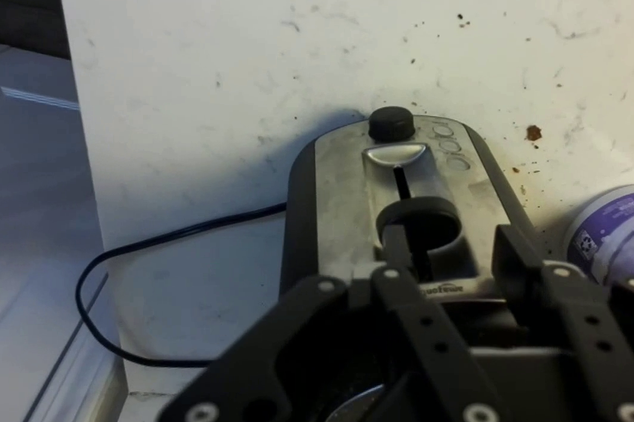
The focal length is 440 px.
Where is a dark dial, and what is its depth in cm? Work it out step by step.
Pixel: (390, 124)
Endpoints: (369, 124), (414, 124)
Size in pixels = 414 - 369 = 45 px
Actual size ≈ 2.7 cm
Depth = focal length · actual size / size in pixels = 440 · 2.7 / 45 = 26.4 cm
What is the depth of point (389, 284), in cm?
12.2
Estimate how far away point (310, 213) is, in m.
0.23
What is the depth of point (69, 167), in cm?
80.2
